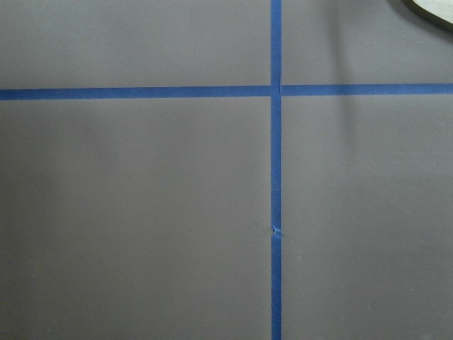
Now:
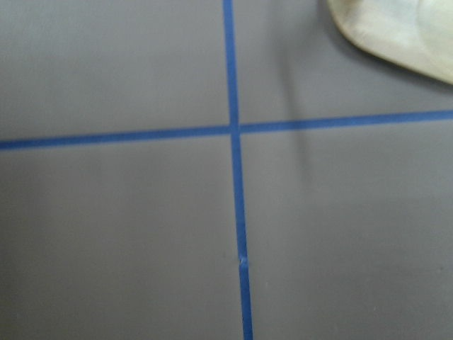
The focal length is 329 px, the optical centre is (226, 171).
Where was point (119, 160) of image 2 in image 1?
[150, 117]
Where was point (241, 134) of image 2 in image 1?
[282, 96]
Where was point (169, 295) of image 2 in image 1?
[196, 263]
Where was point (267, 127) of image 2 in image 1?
[311, 90]
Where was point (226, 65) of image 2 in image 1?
[271, 20]
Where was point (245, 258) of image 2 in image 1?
[278, 229]
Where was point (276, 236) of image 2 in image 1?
[313, 207]
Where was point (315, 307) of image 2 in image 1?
[349, 285]
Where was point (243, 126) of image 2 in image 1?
[285, 87]
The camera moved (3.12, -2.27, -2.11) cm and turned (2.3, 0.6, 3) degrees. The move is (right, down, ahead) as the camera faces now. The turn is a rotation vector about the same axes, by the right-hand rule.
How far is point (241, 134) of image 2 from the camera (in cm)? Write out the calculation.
In image 1: (282, 96)
Lens distortion: small
With the camera's turn undone = (282, 96) rotated by (-2.3, -0.6, -3) degrees = (274, 107)
Disparity in x = 274 - 241 = 33 px
Pixels from centre = 274 - 226 = 48 px
Depth = (focal length · move right - pixels from centre · move ahead) / disparity = (329 · 3.12 - 48 · (-2.11)) / 33 = (1026.48 - (-101.28)) / 33 = 1127.76 / 33 = 34.2 cm
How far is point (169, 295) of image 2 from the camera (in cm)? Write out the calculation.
In image 1: (196, 263)
Lens distortion: small
With the camera's turn undone = (196, 263) rotated by (-2.3, -0.6, -3) degrees = (197, 279)
Disparity in x = 197 - 169 = 28 px
Pixels from centre = 197 - 226 = -29 px
Depth = (focal length · move right - pixels from centre · move ahead) / disparity = (329 · 3.12 - (-29) · (-2.11)) / 28 = (1026.48 - 61.19) / 28 = 965.29 / 28 = 34.5 cm
